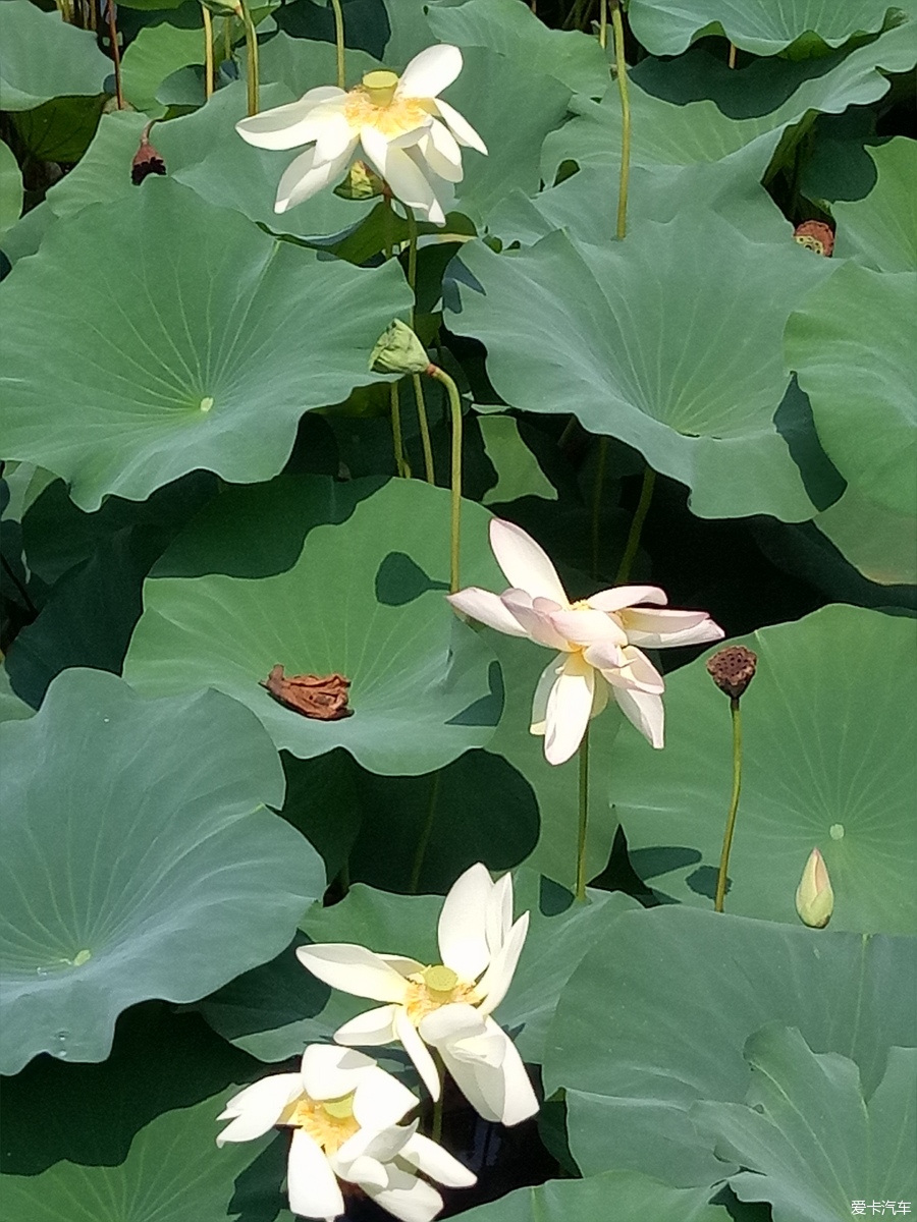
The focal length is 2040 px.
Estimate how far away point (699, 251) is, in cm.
222.4
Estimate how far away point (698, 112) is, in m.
2.685
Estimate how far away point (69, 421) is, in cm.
203.3
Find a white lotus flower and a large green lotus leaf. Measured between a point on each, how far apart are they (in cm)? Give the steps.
White lotus flower: at (582, 641), depth ~ 156.8 cm
Large green lotus leaf: at (411, 931), depth ~ 176.3 cm
Difference in the image plane ~ 28.8 cm
Depth difference = 176.3 - 156.8 = 19.5 cm
Straight-line distance = sqrt(difference in the image plane**2 + depth difference**2) = sqrt(28.8**2 + 19.5**2) = 34.8 cm
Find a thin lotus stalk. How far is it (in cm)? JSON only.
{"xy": [417, 378], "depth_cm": 217.4}
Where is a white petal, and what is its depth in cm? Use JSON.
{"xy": [466, 924], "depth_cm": 152.4}
